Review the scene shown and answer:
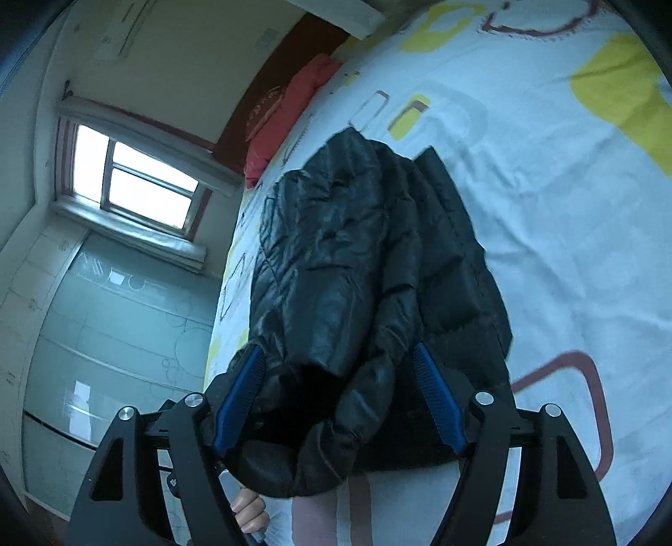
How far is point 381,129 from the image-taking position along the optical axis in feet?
1.283

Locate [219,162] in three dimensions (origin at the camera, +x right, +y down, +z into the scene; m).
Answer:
(-0.961, -0.930, 1.749)

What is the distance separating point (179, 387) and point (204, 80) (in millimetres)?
2481

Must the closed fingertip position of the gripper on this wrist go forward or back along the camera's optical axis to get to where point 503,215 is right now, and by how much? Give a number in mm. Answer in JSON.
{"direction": "forward", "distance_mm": 48}

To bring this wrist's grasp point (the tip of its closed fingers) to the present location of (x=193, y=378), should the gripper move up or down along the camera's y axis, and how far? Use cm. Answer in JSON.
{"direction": "down", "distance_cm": 85.9}

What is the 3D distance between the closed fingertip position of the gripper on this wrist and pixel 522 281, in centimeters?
13.6

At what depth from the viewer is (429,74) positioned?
322mm

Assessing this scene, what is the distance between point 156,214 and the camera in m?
2.183

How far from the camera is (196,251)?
7.679 ft

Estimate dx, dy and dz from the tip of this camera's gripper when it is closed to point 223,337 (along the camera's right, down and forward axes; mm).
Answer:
(-416, 167, 708)

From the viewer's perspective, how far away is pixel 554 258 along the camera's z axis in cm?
13.4

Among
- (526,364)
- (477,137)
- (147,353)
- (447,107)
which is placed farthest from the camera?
(147,353)

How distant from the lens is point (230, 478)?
0.203 meters

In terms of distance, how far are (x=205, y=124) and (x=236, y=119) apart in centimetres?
29.6

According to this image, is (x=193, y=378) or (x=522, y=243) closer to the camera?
(x=522, y=243)

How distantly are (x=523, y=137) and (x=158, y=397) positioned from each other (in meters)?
2.473

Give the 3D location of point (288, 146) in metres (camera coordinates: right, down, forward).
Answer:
(-0.228, -0.592, 1.027)

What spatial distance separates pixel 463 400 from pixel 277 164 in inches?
48.16

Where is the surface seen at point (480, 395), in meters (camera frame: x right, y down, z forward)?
(0.045, 0.037, 0.068)

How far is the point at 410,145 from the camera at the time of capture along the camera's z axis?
309mm

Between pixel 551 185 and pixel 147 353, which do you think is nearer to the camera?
pixel 551 185

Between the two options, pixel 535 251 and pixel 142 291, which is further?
pixel 142 291

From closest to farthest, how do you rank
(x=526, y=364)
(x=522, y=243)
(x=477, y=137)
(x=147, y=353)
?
(x=526, y=364)
(x=522, y=243)
(x=477, y=137)
(x=147, y=353)

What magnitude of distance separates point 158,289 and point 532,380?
2.876m

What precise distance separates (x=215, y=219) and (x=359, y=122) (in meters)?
2.123

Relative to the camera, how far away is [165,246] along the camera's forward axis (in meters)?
2.166

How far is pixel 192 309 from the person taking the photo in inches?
93.00
